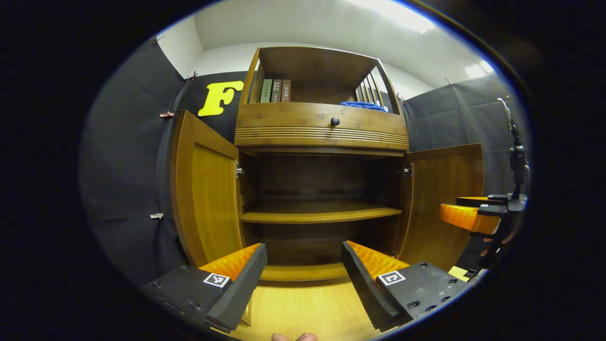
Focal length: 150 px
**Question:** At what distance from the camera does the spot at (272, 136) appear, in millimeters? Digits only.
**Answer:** 390

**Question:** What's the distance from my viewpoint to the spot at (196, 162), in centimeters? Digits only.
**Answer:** 16.0

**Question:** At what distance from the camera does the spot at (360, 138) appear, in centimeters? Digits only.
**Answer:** 40.7

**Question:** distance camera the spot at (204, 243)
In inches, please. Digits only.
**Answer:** 6.1

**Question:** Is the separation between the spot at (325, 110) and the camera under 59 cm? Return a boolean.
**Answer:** True

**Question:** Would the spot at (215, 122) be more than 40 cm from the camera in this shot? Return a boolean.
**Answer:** True

